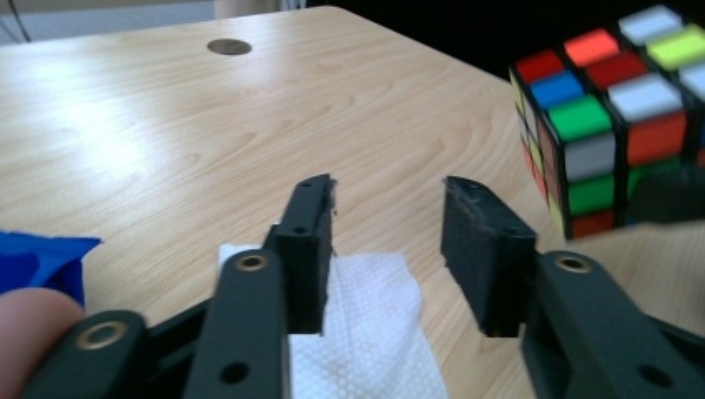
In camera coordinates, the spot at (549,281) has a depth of 6.7 centimetres.
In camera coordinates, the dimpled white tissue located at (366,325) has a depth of 18.4 centimetres.
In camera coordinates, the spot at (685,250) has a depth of 26.7 centimetres.
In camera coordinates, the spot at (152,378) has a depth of 6.1 centimetres.
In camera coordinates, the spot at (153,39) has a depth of 39.8 centimetres.
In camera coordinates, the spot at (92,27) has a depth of 131.2 centimetres.
